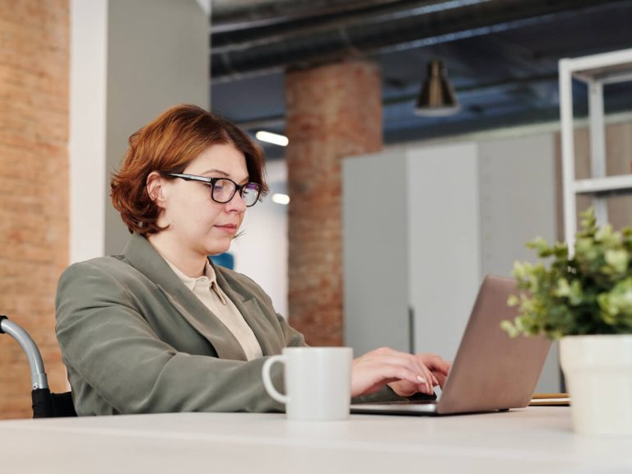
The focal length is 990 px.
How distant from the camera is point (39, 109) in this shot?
429 cm

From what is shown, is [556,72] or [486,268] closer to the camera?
[486,268]

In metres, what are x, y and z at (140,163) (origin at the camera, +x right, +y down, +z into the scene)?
(-0.39, -0.16, 2.15)

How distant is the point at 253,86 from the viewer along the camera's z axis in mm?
10179

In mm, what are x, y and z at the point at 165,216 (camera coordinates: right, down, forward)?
(-324, -45, 2115)

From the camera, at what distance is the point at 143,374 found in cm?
151

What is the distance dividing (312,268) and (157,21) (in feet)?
10.7

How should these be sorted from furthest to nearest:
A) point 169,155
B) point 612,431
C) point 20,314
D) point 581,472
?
point 20,314 > point 169,155 > point 612,431 > point 581,472

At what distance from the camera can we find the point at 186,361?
4.88 ft

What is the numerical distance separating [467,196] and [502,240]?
36cm

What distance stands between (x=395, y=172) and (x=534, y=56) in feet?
11.1

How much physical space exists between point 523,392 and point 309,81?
6.52 m

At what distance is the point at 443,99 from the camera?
753 cm

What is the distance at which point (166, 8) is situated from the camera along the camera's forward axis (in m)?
4.63

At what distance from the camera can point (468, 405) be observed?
1.40 meters

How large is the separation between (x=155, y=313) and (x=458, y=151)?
4.59 m

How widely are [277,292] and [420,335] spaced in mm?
8354

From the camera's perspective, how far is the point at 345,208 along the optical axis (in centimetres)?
667

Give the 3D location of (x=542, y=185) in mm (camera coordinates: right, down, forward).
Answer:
(1341, -304, 5881)

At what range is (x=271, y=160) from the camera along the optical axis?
1320cm

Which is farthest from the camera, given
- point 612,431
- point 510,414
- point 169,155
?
point 169,155

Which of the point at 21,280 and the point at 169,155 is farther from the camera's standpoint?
the point at 21,280

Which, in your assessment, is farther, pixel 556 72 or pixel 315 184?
pixel 556 72
